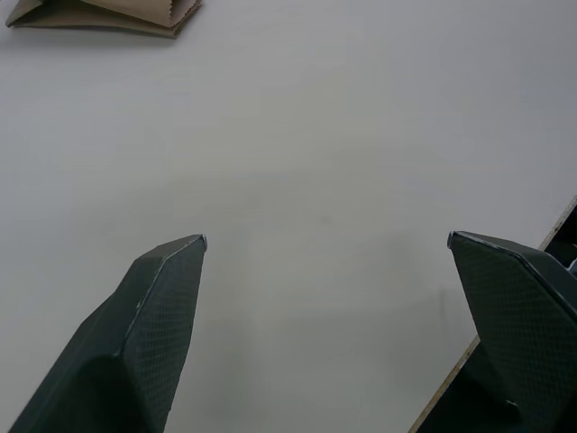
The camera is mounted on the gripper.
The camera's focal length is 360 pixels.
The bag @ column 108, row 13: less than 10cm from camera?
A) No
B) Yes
A

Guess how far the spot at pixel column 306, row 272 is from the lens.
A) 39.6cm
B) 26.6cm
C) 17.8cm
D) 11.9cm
D

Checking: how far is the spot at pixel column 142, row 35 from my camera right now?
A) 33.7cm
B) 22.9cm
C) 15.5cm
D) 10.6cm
B

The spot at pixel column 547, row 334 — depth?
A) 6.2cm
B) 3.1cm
A

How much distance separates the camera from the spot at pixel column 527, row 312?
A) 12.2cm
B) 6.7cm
B

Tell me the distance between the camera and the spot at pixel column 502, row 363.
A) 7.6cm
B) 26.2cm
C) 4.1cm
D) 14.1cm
A

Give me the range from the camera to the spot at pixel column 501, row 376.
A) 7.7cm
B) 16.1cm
A

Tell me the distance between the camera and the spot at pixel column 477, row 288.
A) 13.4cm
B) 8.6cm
B

